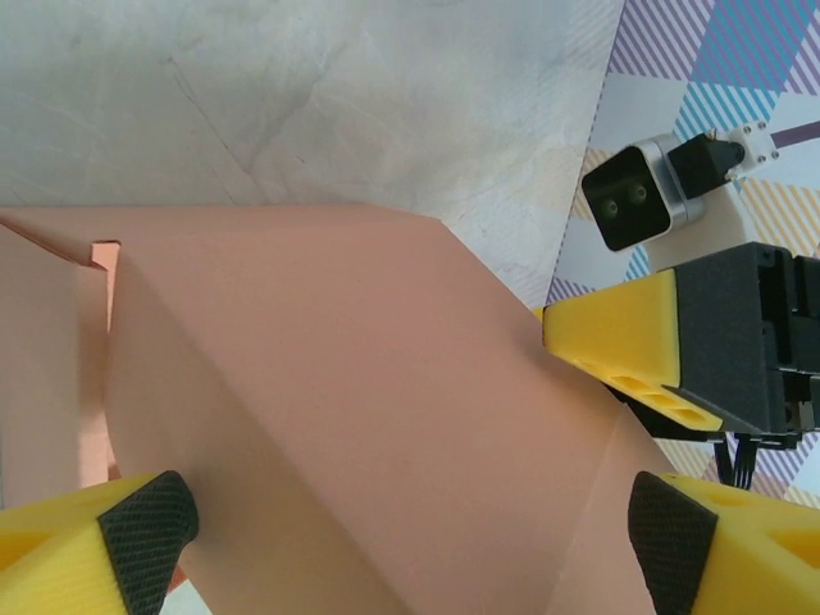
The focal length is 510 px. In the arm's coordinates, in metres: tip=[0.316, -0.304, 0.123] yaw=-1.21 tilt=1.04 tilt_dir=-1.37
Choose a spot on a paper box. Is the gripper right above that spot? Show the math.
Paper box: pixel (379, 441)
Going straight down, the gripper lands at: (81, 332)
Gap right in the picture: about 0.005 m
Gap up in the picture: about 0.007 m (measured parallel to the ground, though from here the point appears below the landing spot)
Picture right, in the arm's axes = (cos(yaw), sin(yaw)) = (cos(-1.21), sin(-1.21)) = (0.353, -0.936)
Picture up, in the arm's axes = (-sin(yaw), cos(yaw)) = (0.936, 0.353)
Move = gap right * picture right + gap up * picture up = 0.005 * (0.353, -0.936) + 0.007 * (0.936, 0.353) = (0.008, -0.002) m
Goal = tip + move = (0.316, -0.304) + (0.008, -0.002) = (0.324, -0.306) m
Distance to move = sqrt(0.008^2 + (-0.002)^2) = 0.008 m
Lined up (within 0.02 m)? 0.008 < 0.02, so yes
